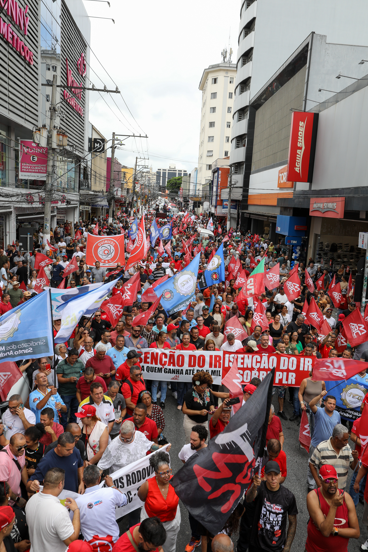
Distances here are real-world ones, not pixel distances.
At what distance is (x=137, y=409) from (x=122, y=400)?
892 mm

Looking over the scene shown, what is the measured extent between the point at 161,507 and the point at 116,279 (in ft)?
18.3

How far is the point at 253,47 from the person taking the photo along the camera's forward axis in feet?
147

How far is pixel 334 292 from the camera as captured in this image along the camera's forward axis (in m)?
13.5

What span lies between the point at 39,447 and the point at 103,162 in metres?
64.0

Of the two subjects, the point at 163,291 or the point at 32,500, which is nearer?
the point at 32,500

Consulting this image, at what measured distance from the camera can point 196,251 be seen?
1834 cm

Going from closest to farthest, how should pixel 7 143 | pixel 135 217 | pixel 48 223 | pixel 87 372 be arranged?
1. pixel 87 372
2. pixel 48 223
3. pixel 7 143
4. pixel 135 217

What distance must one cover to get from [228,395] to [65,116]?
31906 mm

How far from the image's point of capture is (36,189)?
25996 millimetres

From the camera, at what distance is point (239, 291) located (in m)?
12.3

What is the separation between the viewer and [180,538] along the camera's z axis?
4.93 m

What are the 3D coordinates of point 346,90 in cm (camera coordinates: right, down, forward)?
(801, -913, 2086)

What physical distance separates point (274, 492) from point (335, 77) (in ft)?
93.7

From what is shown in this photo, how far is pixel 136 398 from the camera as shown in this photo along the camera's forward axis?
624 centimetres

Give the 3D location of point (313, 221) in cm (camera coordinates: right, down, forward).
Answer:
(848, -356, 2781)

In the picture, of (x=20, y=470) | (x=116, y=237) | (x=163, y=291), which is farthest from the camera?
(x=116, y=237)

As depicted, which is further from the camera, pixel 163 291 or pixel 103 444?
pixel 163 291

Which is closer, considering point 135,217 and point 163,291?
point 163,291

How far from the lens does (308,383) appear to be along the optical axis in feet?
21.7

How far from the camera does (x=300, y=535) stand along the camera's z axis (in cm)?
503

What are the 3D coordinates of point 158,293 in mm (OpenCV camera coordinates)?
(-654, 447, 10709)

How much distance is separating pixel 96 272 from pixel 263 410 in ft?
34.2
